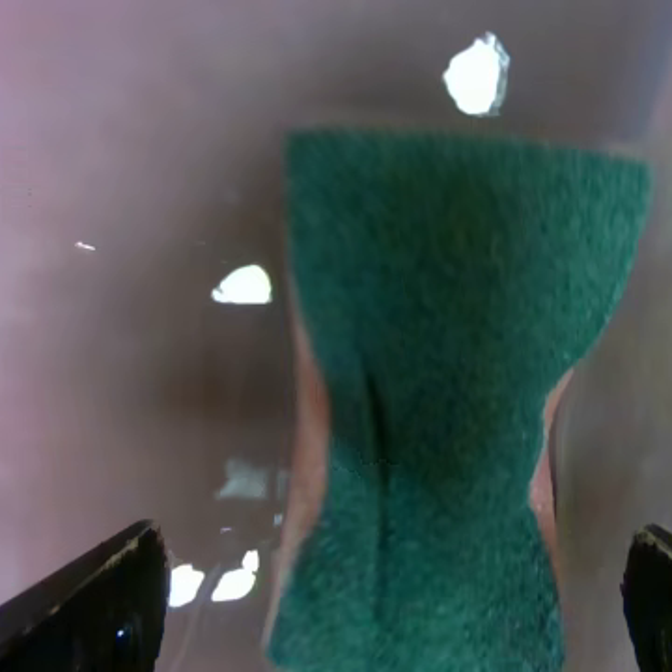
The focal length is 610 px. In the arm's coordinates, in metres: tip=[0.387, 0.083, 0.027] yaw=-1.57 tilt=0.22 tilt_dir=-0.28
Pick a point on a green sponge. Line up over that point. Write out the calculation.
Green sponge: pixel (456, 318)
Going straight down, the gripper lands at: (392, 555)
Error right in the picture ≈ 0.009 m
Error up in the picture ≈ 0.038 m
Picture right, in the arm's axes = (cos(yaw), sin(yaw)) = (cos(-1.57), sin(-1.57)) = (0.001, -1.000)
Picture up, in the arm's axes = (-sin(yaw), cos(yaw)) = (1.000, 0.001)
Move = error right × picture right + error up × picture up = 0.009 × (0.001, -1.000) + 0.038 × (1.000, 0.001) = (0.038, -0.009) m
New position = tip + move = (0.387, 0.083) + (0.038, -0.009) = (0.425, 0.074) m
Length of the move = √(0.038² + (-0.009)²) = 0.039 m
Lined up to begin with (within 0.02 m)? 0.039 ≥ 0.02, so no
